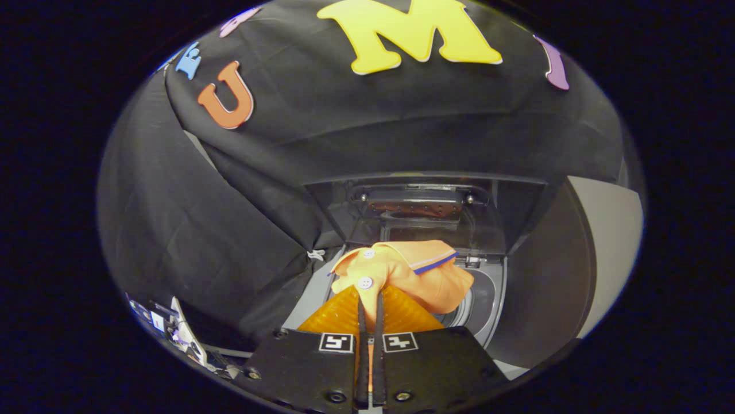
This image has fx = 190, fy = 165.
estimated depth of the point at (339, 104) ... 42.1 centimetres.
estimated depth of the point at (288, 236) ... 108.8 centimetres.
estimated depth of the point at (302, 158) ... 62.3 centimetres.
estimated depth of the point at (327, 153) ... 59.4 centimetres.
